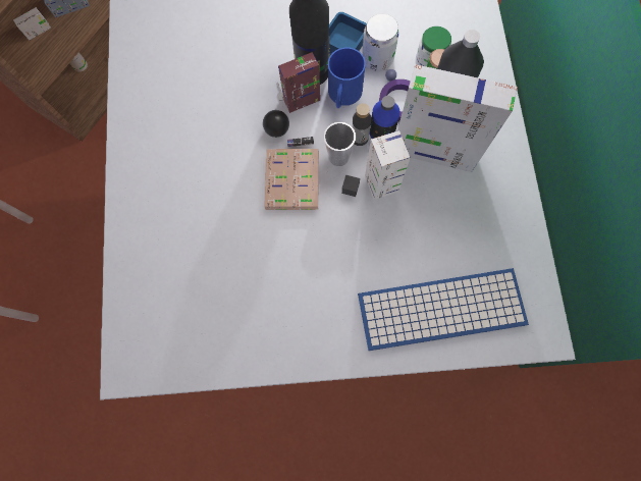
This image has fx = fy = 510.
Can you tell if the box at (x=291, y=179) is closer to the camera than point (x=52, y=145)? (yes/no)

Yes.

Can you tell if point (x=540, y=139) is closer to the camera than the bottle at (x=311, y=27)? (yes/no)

No.

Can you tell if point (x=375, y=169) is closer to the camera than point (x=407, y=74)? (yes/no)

Yes.

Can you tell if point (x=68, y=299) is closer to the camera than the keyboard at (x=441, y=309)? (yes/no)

No.

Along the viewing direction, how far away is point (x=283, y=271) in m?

1.20 meters.

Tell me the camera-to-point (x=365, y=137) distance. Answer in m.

1.24 meters.

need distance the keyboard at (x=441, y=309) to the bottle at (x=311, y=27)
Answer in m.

0.68 meters.

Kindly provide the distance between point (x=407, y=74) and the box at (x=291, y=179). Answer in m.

0.42 meters.

